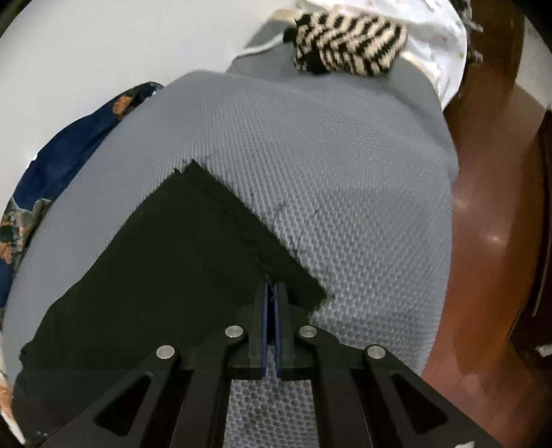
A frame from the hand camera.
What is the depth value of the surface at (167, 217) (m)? Roughly 0.186 m from the viewpoint.
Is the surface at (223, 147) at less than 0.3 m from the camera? Yep
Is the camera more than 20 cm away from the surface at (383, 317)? Nope
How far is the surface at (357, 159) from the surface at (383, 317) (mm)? Close to 125 mm.
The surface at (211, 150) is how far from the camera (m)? I'd say 0.222 m.
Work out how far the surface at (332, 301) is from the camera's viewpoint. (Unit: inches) It's about 4.9 in away.
